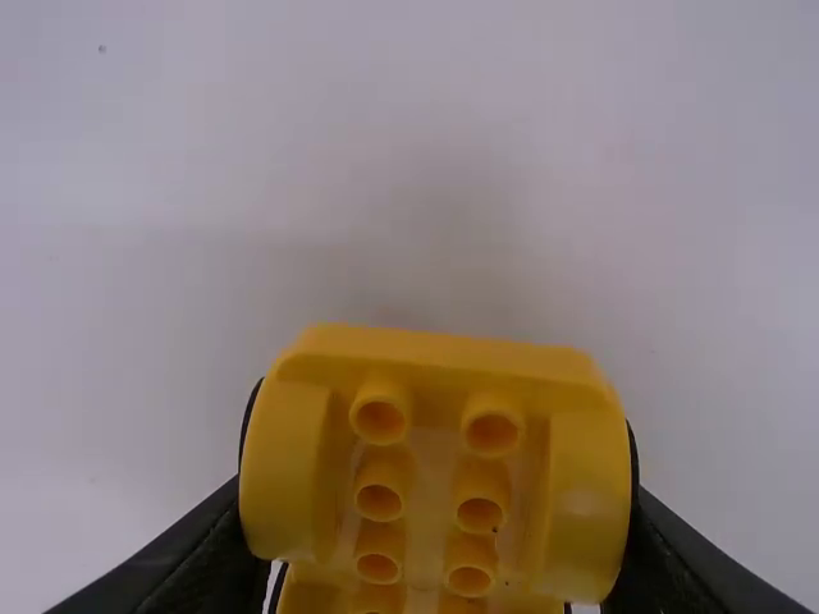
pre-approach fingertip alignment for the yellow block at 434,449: Right by 0 cm, then up by 2 cm
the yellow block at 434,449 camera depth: 7 cm
